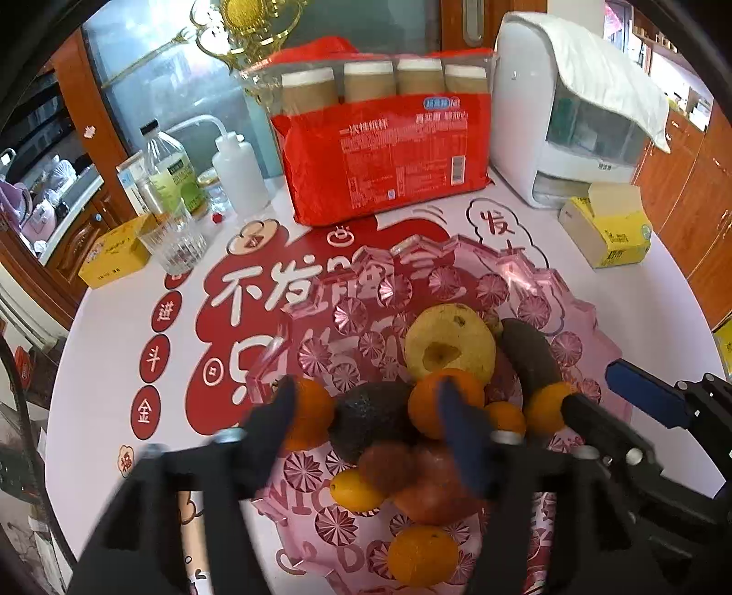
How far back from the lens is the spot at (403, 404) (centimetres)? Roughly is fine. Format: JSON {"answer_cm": 16}
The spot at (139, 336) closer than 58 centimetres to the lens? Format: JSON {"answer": true}
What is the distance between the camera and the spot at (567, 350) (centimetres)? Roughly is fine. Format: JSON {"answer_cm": 19}
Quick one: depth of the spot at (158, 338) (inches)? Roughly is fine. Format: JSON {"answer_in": 11}
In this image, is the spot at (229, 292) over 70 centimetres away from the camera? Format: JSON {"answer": false}
